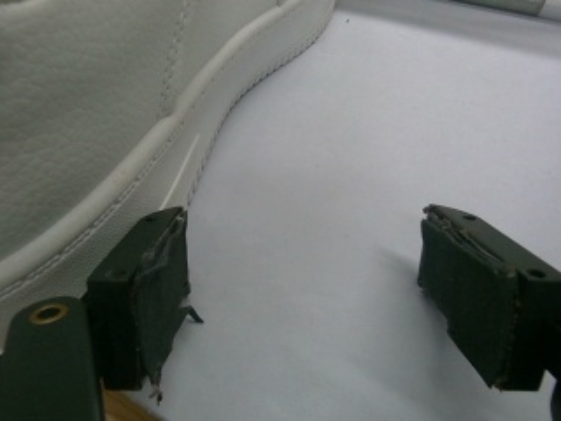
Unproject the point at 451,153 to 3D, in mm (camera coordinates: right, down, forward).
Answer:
(63, -21, 142)

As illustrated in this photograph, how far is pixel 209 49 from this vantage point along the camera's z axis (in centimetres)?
11.0

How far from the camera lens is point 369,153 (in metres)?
0.14

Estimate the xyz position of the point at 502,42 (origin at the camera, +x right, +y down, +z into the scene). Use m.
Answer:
(0.110, -0.083, 0.191)

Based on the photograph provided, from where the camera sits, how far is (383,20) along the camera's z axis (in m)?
0.21

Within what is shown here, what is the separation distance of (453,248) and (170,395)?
0.07 metres

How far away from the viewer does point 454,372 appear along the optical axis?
9.4 cm

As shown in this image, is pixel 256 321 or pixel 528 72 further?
pixel 528 72

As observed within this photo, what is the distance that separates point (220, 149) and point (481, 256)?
99 mm

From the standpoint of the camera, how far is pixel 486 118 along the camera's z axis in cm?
15.5

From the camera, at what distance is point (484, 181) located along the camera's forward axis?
0.13m

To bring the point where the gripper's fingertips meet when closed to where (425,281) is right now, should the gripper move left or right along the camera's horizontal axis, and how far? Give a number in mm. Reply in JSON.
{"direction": "right", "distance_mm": 32}

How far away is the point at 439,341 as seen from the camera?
0.324ft

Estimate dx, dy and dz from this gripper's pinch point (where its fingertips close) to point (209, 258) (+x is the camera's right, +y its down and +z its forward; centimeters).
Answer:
(-2.7, 0.8, 0.1)

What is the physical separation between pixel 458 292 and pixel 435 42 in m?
0.16

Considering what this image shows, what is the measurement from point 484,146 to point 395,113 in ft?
0.12

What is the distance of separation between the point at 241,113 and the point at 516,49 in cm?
14.0

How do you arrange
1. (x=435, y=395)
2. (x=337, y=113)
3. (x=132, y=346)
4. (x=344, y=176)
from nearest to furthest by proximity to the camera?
(x=132, y=346)
(x=435, y=395)
(x=344, y=176)
(x=337, y=113)

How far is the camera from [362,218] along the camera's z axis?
4.85 inches

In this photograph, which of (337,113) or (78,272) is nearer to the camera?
(78,272)

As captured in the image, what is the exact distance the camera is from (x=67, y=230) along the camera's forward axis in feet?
0.25

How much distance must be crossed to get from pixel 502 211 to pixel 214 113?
0.10 metres

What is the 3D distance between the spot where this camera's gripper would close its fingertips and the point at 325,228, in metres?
0.01

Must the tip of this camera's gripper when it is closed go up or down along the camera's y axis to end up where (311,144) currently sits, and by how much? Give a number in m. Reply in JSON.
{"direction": "up", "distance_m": 0.031}

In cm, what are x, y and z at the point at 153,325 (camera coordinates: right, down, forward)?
(-2.3, 2.1, 6.7)

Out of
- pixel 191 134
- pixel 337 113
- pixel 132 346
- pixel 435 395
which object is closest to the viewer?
pixel 132 346

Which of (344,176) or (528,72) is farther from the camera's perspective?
(528,72)
